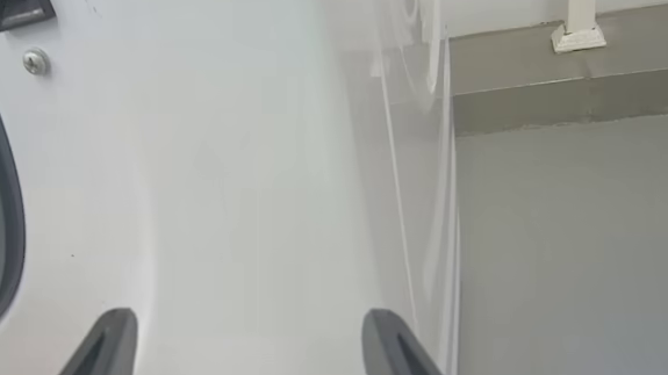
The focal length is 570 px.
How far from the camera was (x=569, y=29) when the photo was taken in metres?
0.875

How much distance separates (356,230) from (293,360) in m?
0.060

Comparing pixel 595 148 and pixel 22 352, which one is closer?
pixel 22 352

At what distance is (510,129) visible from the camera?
2.818ft

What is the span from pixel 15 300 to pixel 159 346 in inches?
3.37

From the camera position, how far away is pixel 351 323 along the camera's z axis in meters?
0.170

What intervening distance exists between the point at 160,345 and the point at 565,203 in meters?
0.610

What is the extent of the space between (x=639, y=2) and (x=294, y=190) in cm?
94.6

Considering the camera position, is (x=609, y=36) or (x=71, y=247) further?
(x=609, y=36)

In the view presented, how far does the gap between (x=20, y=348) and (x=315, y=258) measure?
0.592 feet

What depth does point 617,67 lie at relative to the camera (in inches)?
32.05

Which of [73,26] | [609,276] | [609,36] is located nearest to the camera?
[73,26]

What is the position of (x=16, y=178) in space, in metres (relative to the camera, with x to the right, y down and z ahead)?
(-0.114, -0.004, 0.190)

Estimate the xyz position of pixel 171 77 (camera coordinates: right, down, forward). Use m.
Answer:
(-0.039, -0.027, 0.135)

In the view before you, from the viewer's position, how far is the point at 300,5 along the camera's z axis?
122mm

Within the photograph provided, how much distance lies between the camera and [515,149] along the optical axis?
32.36 inches

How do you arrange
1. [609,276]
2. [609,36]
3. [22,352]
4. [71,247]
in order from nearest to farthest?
[71,247] < [22,352] < [609,276] < [609,36]

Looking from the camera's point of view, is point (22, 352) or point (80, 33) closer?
point (80, 33)

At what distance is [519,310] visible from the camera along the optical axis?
0.586m

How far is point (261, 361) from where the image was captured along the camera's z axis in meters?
0.189

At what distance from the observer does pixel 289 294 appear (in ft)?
0.552

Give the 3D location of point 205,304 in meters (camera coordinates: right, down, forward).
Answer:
(-0.041, 0.038, 0.179)
